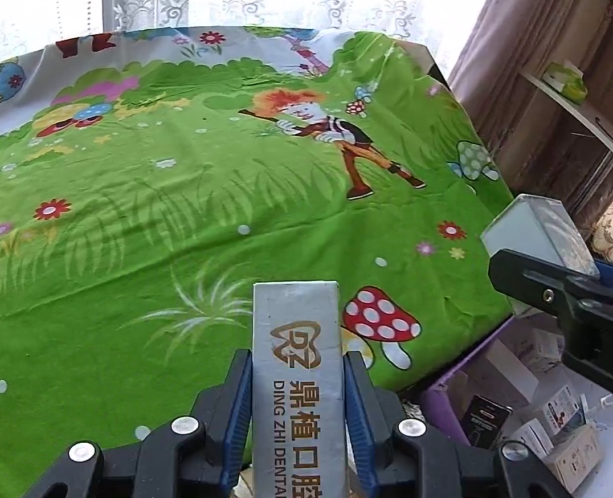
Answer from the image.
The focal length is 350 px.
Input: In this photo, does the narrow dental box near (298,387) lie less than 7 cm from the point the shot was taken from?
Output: No
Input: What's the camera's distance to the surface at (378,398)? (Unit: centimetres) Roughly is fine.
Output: Roughly 9 cm from the viewpoint.
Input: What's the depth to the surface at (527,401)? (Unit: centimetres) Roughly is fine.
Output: 30 cm.
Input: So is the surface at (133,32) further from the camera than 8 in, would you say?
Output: Yes
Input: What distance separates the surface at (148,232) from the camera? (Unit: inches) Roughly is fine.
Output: 11 in or so.
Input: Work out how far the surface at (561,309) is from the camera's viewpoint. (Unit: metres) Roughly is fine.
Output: 0.09 m from the camera.
